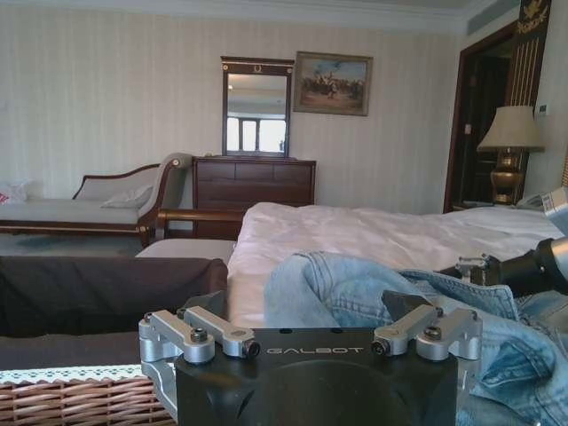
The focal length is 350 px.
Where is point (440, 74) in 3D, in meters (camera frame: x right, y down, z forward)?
(1.673, -1.539, 3.735)

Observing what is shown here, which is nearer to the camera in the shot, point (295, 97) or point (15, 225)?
point (15, 225)

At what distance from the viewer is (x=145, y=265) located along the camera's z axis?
0.665 metres

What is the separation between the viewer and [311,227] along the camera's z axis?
129.0 cm

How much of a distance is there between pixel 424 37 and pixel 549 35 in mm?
1340

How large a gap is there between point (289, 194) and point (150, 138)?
1.592 metres

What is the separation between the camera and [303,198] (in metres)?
3.347

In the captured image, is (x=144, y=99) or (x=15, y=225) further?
(x=144, y=99)

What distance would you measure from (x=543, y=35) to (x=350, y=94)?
65.42 inches

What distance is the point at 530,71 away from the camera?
8.857 ft

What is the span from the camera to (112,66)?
349.0cm

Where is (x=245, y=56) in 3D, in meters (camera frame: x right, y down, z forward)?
(-0.404, -1.653, 3.562)

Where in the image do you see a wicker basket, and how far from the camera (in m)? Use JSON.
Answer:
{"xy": [81, 400], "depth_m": 0.376}

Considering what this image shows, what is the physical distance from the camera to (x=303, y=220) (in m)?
1.448

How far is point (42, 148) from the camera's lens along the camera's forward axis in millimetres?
3561

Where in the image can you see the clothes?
(355, 284)

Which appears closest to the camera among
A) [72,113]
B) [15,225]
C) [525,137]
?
[525,137]

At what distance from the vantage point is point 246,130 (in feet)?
11.983

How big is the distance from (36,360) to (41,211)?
3177mm
